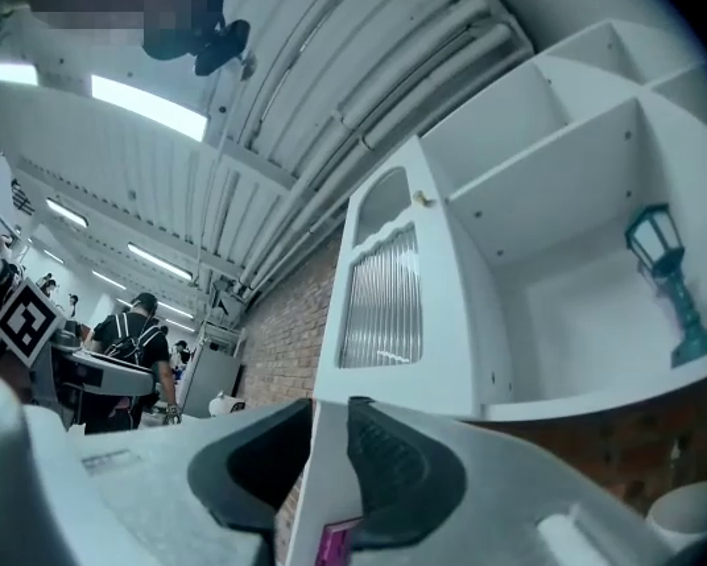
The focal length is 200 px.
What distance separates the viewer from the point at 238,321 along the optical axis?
11.799 feet

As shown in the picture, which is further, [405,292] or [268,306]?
[268,306]

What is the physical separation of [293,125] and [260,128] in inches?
11.06

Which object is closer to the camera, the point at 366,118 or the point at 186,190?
the point at 366,118

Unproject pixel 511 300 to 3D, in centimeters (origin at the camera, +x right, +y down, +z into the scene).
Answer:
(34.7, 3.2, 38.4)

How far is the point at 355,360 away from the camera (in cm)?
31.6

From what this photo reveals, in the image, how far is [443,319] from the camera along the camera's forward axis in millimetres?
222

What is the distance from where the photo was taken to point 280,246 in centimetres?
185.4

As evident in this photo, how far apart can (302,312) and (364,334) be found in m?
1.161

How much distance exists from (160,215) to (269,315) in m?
2.173

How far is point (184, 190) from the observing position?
5.510 feet

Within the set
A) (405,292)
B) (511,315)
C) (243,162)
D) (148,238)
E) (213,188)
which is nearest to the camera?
(405,292)

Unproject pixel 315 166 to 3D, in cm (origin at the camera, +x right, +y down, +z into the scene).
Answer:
(-22.7, -75.6, 117.9)

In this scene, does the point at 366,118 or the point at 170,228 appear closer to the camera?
the point at 366,118

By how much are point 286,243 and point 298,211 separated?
32.6 centimetres

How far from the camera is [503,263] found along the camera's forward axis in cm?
41.4

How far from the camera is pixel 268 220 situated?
6.905 feet

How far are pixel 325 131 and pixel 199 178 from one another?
54.70 inches

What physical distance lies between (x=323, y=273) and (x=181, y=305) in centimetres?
419.5

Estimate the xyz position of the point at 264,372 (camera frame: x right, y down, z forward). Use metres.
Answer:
(-0.761, 0.778, 1.505)

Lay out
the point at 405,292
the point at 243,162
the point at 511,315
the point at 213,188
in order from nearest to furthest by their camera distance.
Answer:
the point at 405,292 → the point at 511,315 → the point at 243,162 → the point at 213,188

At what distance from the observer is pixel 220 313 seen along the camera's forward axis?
128.51 inches

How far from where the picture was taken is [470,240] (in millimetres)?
354
